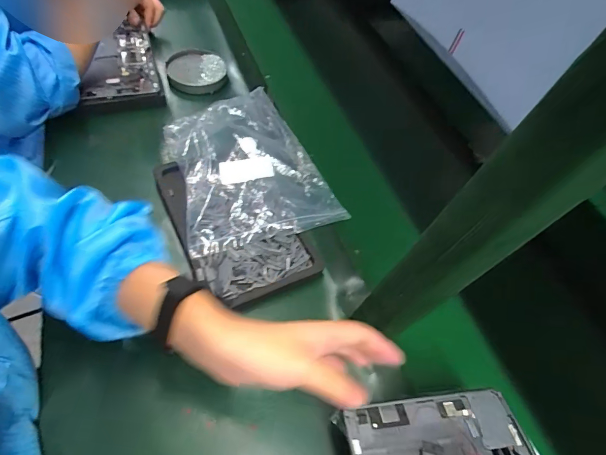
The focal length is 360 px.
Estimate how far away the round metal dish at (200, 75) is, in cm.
67.2
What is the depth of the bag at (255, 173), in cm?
53.9
